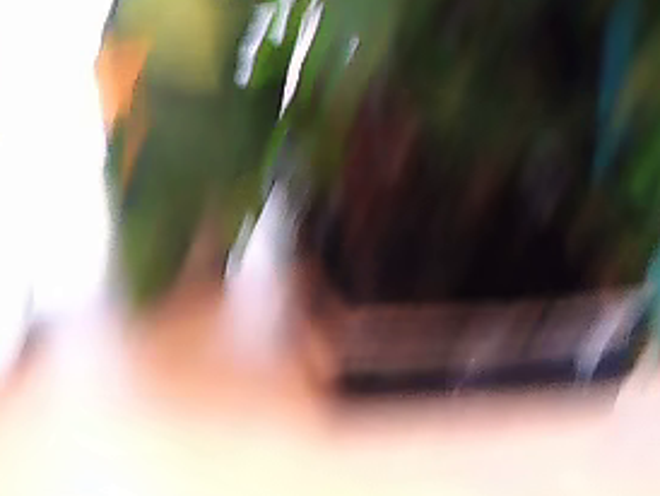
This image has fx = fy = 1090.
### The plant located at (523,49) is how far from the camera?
roughly 44.3 cm

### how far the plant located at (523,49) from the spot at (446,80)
roughly 3.1 cm

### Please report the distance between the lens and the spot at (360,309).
roughly 47.2 cm

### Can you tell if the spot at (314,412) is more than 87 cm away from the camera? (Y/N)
N

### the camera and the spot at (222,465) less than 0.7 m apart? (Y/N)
Y

